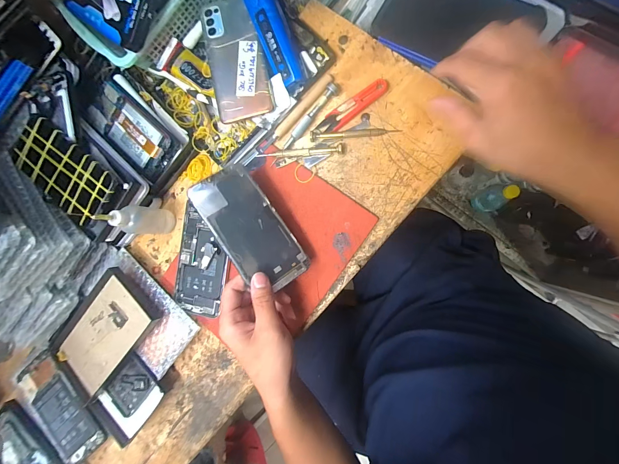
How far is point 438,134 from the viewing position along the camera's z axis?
0.327m

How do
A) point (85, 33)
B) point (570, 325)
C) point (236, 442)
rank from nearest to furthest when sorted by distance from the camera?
point (570, 325)
point (85, 33)
point (236, 442)

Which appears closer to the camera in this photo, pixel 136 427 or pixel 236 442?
pixel 136 427

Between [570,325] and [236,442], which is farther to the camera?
[236,442]

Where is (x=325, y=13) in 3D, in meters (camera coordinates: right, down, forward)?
(0.022, -0.289, 0.370)

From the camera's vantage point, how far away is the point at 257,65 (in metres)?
0.356

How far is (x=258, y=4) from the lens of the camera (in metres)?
0.327

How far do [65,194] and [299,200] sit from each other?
0.938ft

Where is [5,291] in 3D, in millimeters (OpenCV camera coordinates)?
(-352, 68, 342)

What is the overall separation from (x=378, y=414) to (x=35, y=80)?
601 mm

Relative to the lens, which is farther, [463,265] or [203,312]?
[463,265]

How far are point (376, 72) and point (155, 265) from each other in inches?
15.95

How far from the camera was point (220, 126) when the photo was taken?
0.405 metres

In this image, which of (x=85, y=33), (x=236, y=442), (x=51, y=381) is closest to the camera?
(x=85, y=33)

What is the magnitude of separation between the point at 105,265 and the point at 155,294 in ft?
0.334

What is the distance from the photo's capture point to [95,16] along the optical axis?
356 millimetres

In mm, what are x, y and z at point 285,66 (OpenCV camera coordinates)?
(-29, -199, 340)

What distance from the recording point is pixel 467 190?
83.4cm

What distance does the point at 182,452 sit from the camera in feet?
1.297

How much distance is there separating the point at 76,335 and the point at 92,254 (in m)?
0.118

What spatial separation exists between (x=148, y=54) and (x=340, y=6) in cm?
29.5

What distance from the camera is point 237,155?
0.384 metres

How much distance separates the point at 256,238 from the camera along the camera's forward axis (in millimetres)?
337
